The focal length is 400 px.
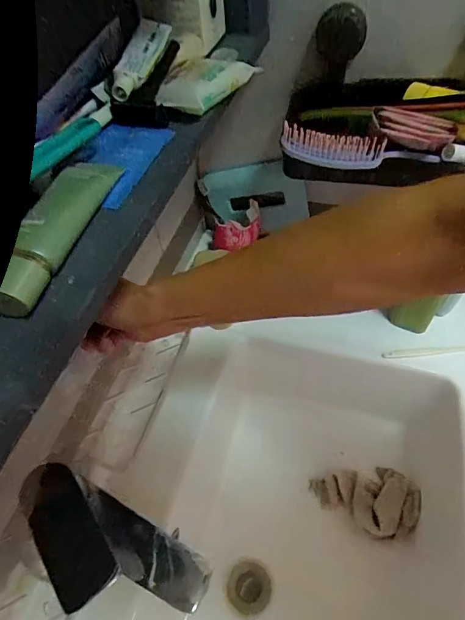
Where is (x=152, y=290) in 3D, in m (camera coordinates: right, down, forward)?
(-0.065, -0.016, 0.327)

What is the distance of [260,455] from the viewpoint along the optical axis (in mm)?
661

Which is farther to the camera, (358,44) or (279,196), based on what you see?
(279,196)

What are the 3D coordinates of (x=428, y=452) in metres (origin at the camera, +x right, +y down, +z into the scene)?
(0.302, 0.219, 0.619)

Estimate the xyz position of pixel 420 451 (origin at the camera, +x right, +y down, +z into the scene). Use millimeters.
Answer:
(291, 220, 623)

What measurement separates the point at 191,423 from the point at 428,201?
516 mm

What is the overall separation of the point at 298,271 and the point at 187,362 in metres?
0.39

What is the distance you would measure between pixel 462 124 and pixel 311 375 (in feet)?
1.28

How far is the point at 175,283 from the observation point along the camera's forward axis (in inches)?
12.70

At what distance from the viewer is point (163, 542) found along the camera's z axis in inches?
12.62

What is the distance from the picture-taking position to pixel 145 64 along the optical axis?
33.1cm

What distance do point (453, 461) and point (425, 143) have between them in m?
0.46

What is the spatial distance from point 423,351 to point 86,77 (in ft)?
1.74

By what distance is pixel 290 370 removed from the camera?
645 millimetres

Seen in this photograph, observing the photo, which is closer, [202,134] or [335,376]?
[202,134]

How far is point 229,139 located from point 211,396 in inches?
15.54

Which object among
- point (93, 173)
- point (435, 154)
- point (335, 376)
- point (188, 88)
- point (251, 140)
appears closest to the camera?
point (93, 173)

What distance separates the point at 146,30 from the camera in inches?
14.09

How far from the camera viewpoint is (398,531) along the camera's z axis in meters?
0.54

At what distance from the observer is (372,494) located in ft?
1.86

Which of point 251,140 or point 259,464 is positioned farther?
point 259,464

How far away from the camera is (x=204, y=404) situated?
65.8 centimetres

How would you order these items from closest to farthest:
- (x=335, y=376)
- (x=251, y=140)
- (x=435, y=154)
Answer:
(x=435, y=154) < (x=251, y=140) < (x=335, y=376)
